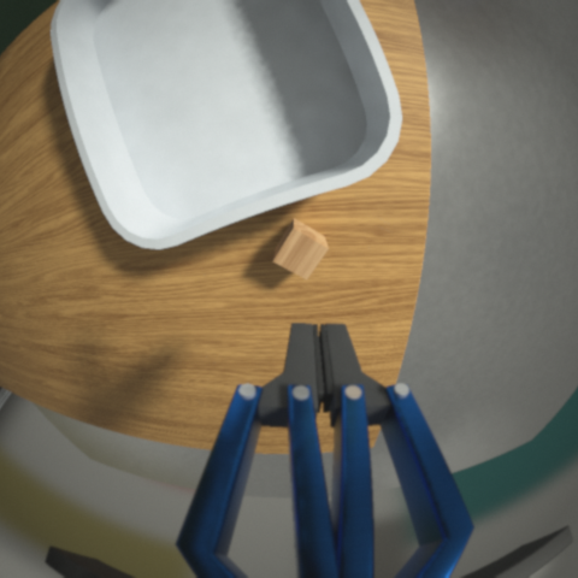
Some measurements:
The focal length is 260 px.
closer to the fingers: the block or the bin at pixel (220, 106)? block
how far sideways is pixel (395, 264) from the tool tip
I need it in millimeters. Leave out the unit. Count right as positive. 82
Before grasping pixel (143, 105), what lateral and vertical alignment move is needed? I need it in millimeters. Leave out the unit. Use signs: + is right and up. (-136, 125)
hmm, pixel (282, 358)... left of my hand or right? left
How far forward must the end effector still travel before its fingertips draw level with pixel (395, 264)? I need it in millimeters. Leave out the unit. 126
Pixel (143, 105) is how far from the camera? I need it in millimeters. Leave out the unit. 151
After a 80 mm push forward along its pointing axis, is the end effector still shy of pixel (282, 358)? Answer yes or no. Yes.
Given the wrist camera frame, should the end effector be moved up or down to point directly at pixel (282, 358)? down
